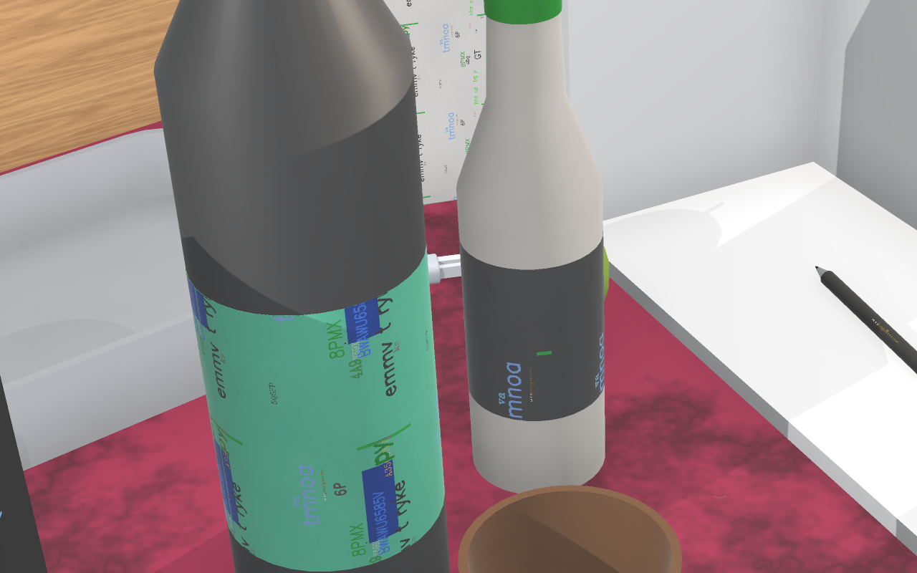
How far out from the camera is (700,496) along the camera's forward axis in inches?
28.08

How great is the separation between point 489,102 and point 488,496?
0.591ft

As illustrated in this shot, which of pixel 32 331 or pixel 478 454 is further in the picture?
pixel 32 331

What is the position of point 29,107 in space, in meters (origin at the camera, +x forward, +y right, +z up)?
(1.013, -0.265, 0.111)

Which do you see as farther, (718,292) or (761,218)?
(761,218)

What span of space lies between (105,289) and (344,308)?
0.35 metres

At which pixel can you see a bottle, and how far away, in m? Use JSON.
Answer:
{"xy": [531, 263], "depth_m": 0.659}

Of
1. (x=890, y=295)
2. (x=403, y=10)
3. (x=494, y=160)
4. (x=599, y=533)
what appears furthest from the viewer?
(x=403, y=10)

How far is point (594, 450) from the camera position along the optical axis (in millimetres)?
722

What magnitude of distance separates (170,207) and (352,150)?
17.43 inches

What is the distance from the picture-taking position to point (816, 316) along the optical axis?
81.3cm

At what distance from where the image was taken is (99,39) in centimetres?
102.2

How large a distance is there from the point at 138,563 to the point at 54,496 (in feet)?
0.22

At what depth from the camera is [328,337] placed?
1.871ft

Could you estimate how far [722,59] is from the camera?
89.0 centimetres

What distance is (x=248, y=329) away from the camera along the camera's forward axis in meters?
0.57

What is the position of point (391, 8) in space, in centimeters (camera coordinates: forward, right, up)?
(88.7, -3.6, 15.0)

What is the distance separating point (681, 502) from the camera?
710mm
